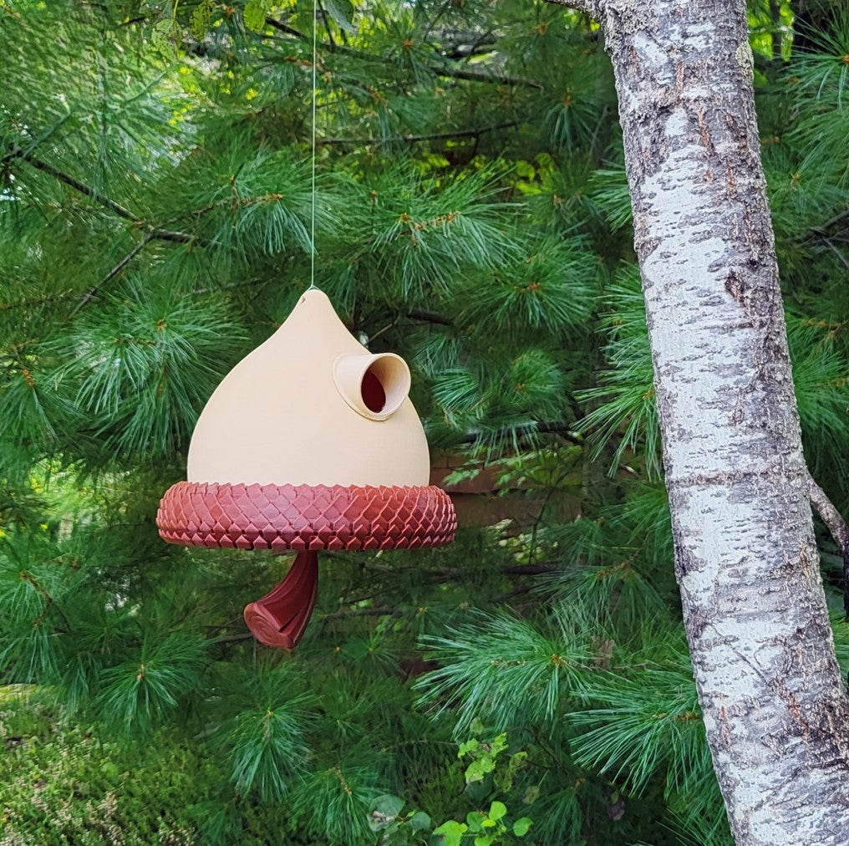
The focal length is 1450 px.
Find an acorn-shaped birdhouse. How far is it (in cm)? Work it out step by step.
Position in the image: (307, 462)
Endpoints: (248, 625), (353, 337)
Apparent span = √((353 − 248)² + (625 − 337)²) = 307 px
Real span ≈ 20.5 cm
Depth = focal length × real span / apparent span = 1450 × 20.5 / 307 = 96.8 cm
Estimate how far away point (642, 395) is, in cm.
106.5
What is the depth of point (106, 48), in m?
1.326
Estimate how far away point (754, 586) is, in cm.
86.1
